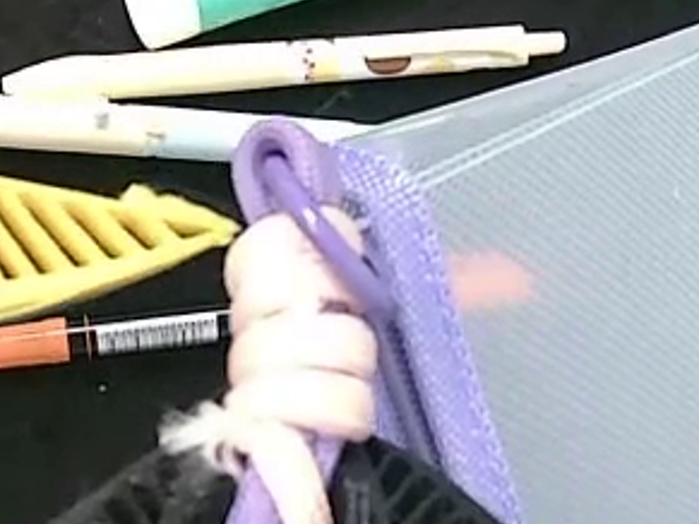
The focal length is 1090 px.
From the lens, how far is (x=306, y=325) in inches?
4.52

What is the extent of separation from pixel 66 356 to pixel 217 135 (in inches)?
2.52

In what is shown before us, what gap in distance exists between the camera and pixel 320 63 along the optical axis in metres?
0.272

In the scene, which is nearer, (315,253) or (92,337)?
(315,253)

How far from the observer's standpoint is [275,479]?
10.6 centimetres

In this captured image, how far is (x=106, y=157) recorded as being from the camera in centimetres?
26.6

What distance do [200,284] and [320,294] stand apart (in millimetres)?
152

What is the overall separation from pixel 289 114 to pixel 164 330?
6.4 centimetres

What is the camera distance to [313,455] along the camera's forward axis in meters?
0.110

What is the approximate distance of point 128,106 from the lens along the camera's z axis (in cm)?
26.2

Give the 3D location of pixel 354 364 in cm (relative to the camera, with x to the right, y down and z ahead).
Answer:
(0.1, 1.1, 11.4)

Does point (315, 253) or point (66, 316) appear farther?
point (66, 316)

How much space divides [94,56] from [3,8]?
26 millimetres

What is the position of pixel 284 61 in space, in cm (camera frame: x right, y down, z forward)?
(-1.6, -4.9, 27.0)

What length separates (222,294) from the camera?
266 millimetres

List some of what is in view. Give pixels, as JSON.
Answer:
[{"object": "pink-wrapped purple cord", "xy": [294, 325]}]

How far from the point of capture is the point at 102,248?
128 mm
